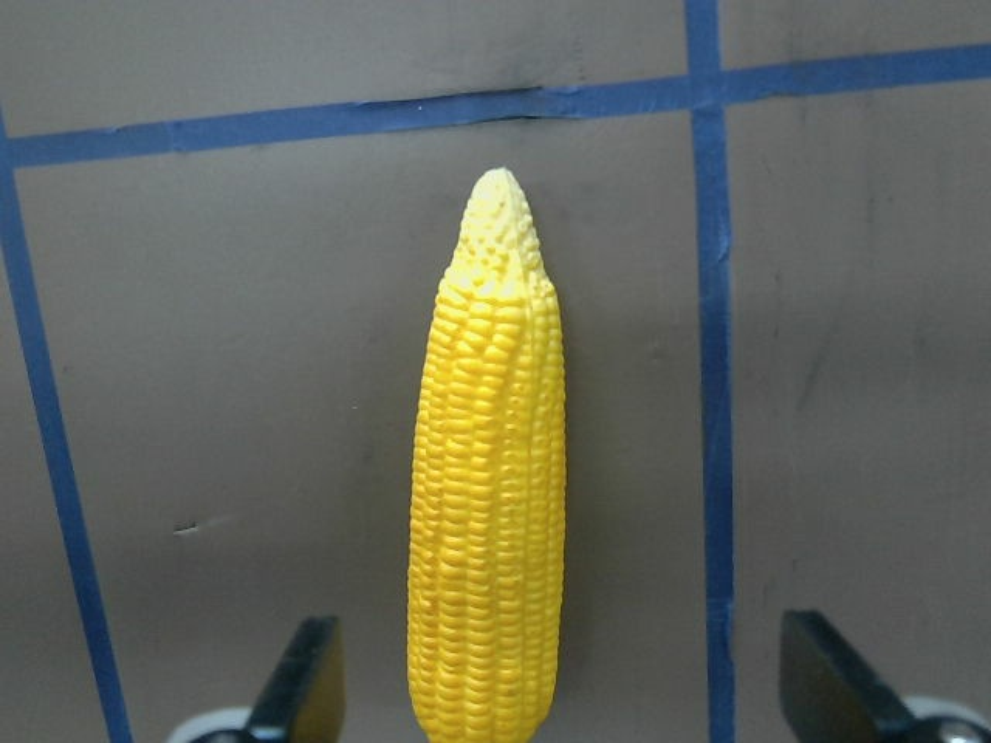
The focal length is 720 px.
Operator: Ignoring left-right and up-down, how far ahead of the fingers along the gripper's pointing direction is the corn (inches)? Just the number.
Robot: 2
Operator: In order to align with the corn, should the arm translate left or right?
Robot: left
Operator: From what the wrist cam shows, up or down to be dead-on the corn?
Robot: up
